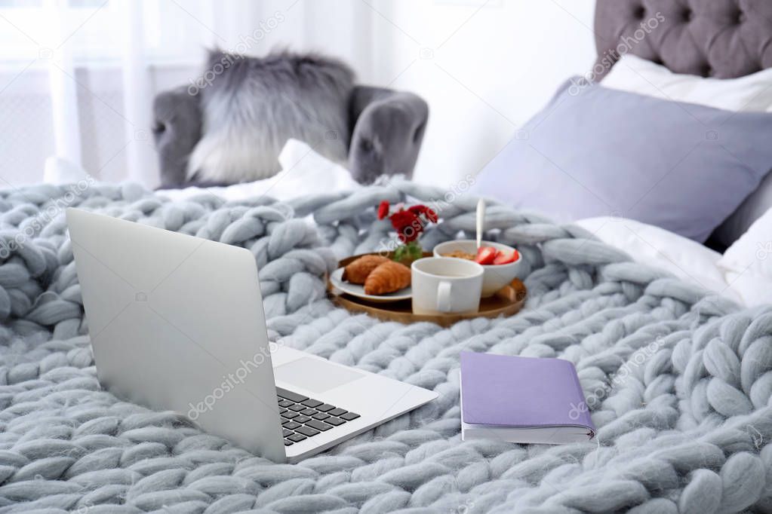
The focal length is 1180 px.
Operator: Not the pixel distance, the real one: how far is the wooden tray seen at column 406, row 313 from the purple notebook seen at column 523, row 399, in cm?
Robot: I get 31.6 cm.
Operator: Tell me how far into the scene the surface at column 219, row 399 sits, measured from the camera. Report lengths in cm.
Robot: Estimated at 135.7 cm.
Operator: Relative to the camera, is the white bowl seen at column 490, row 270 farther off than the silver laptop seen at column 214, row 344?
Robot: Yes.
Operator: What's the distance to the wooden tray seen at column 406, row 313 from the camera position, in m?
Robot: I'd say 1.712 m.
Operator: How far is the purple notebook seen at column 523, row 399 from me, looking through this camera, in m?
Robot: 1.443 m.
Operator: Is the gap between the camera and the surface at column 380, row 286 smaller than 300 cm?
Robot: Yes.
